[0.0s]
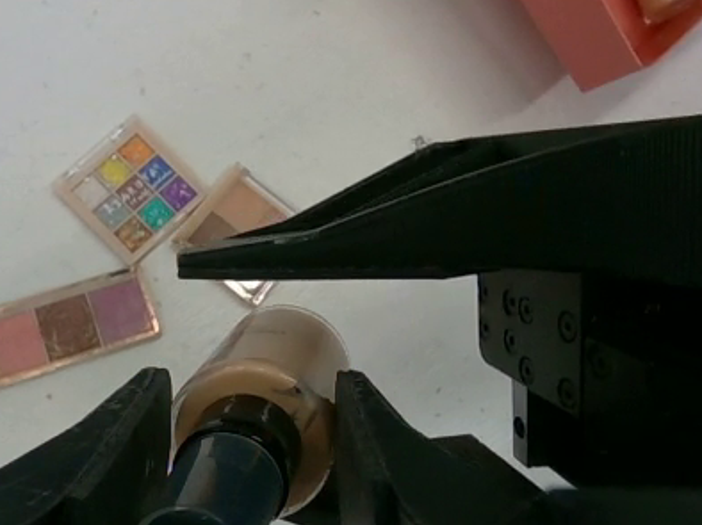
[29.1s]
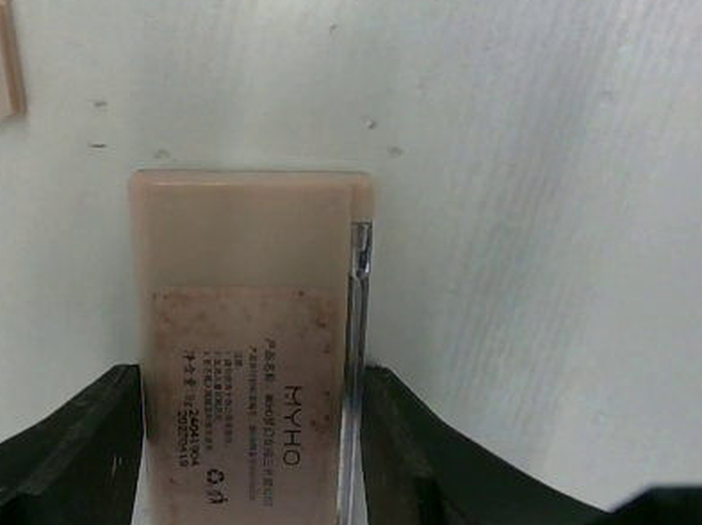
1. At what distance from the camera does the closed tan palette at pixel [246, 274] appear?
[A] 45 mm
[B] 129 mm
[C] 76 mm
B
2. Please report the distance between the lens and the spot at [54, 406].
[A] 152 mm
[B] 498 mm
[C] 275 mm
A
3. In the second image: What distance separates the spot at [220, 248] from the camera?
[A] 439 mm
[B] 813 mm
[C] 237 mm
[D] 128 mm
D
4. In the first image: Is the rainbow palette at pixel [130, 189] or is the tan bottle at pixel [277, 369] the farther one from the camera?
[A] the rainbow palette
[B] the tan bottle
A
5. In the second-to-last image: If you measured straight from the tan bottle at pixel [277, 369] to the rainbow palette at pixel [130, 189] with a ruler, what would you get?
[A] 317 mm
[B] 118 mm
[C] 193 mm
A
